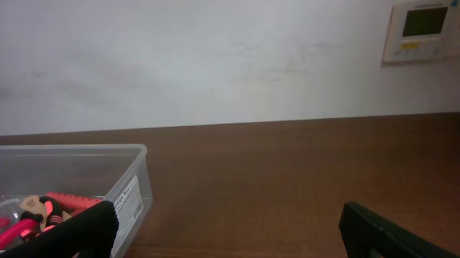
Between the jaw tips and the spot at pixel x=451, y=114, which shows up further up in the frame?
The spot at pixel x=451, y=114 is further up in the frame.
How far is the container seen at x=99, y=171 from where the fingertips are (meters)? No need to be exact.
Around 0.35 m, I'd say.
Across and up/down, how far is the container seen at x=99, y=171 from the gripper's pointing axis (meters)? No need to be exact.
The gripper should go 0.21 m left and 0.15 m down.
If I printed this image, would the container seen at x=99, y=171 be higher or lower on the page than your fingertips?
The container seen at x=99, y=171 is higher in the image.
